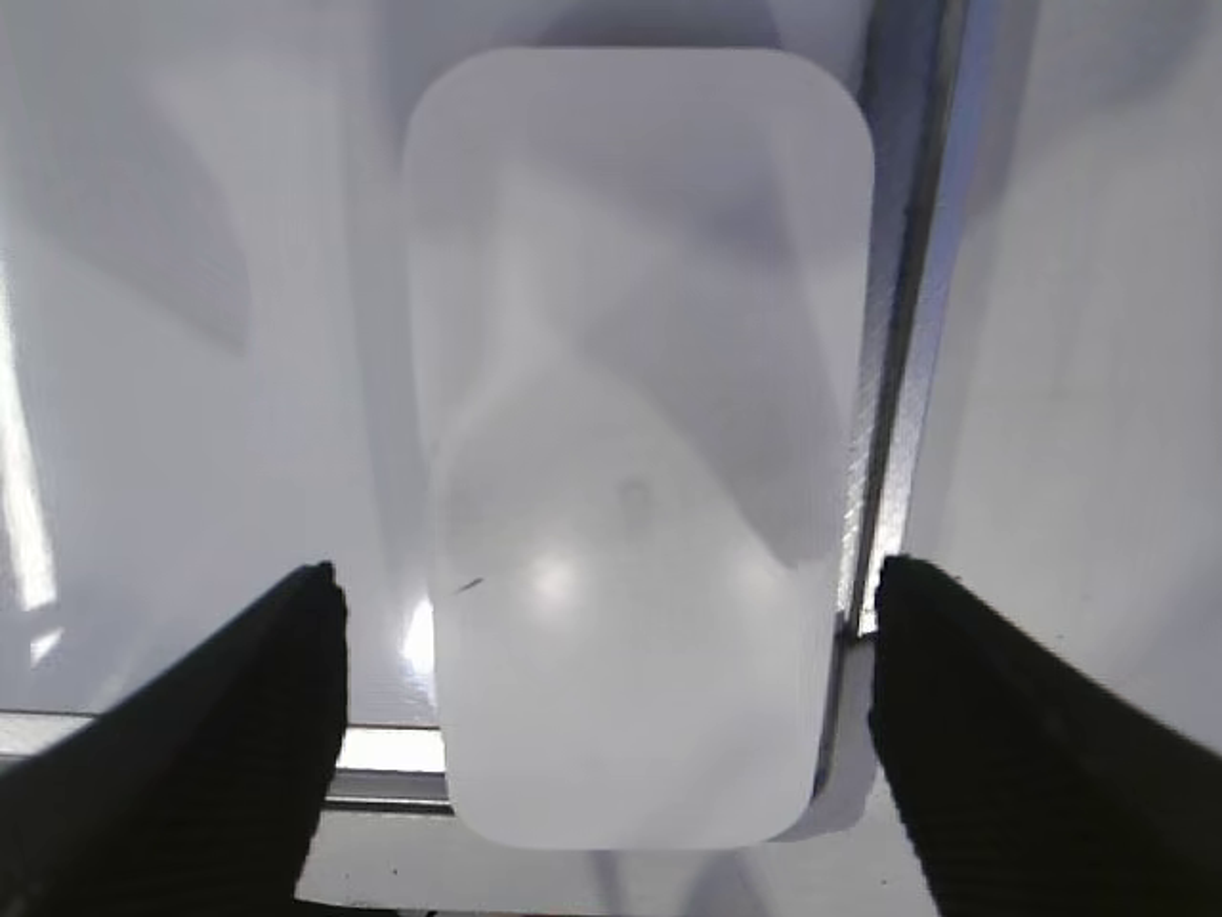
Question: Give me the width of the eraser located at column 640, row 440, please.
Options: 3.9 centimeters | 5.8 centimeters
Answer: 5.8 centimeters

